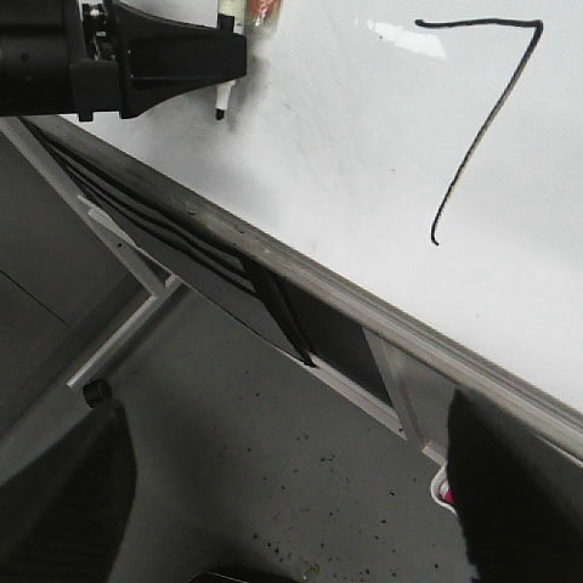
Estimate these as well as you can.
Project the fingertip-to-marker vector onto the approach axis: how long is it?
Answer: approx. 9.9 in
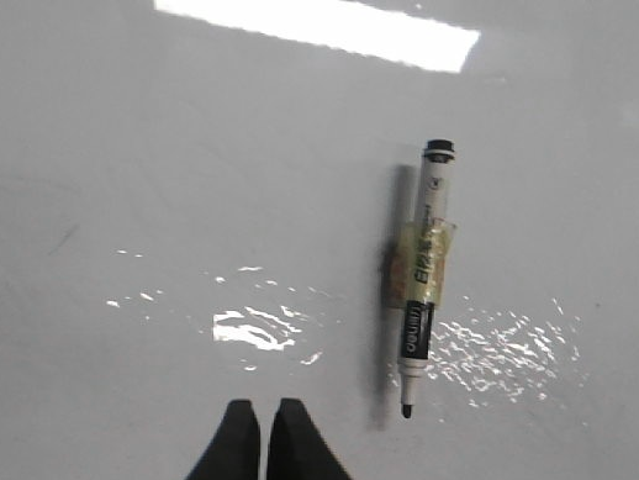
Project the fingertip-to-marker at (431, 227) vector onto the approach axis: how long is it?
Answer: approx. 7.2 in
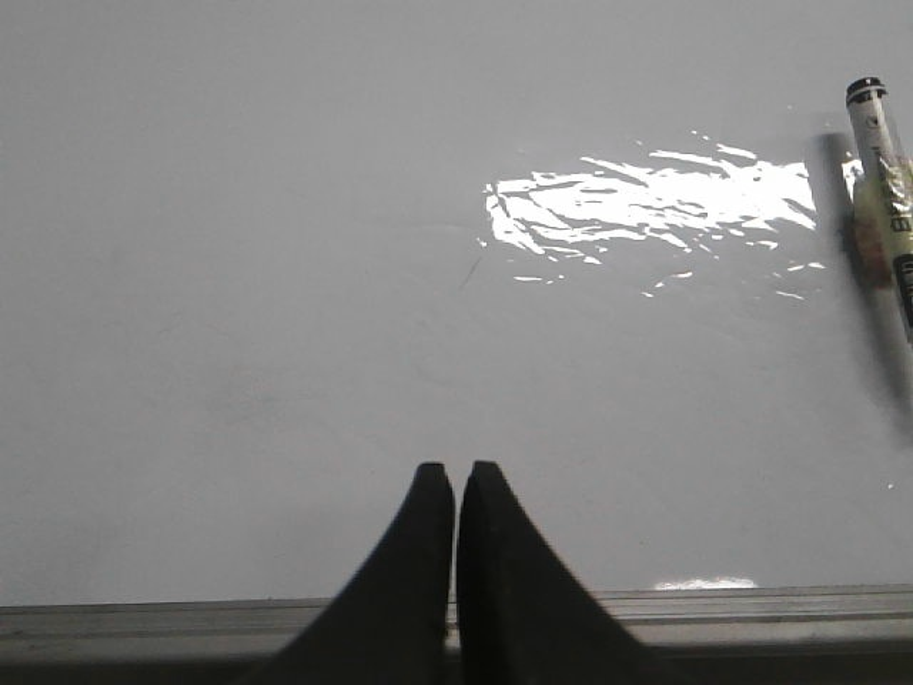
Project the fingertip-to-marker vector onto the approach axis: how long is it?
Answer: approx. 7.2 in
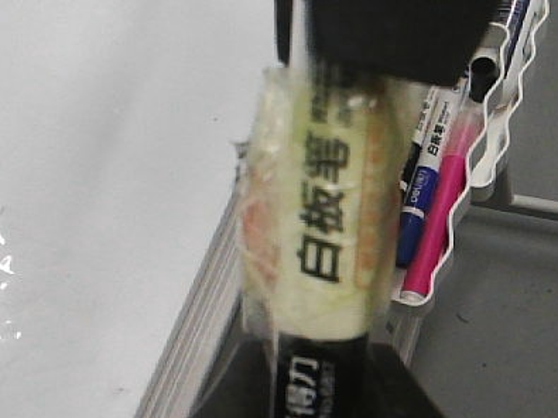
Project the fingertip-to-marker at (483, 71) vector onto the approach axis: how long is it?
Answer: approx. 14.6 in
